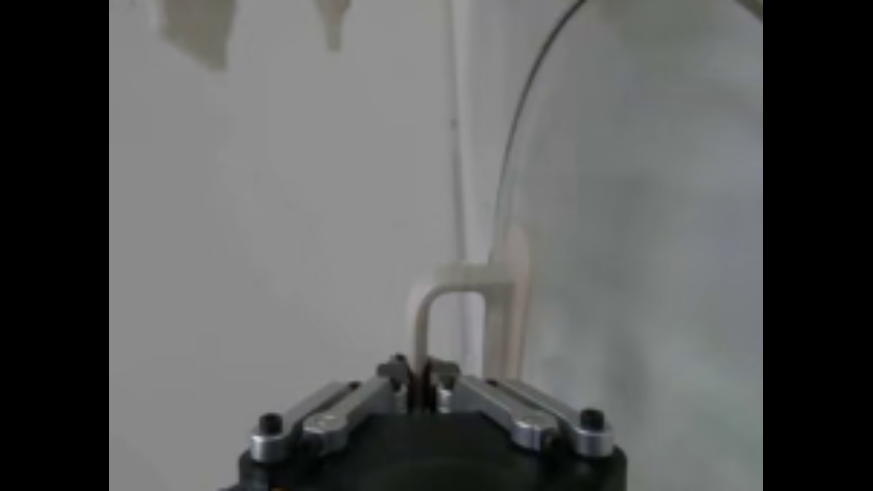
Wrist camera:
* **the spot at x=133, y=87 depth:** 44.6 cm
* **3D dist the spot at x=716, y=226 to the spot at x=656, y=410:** 9.3 cm
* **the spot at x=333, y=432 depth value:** 15.1 cm
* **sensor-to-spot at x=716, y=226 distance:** 18.1 cm
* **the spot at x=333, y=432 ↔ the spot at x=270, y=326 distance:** 38.6 cm
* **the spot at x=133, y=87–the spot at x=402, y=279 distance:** 33.3 cm
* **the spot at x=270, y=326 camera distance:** 50.7 cm
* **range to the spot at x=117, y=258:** 46.4 cm
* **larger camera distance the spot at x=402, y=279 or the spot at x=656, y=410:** the spot at x=402, y=279
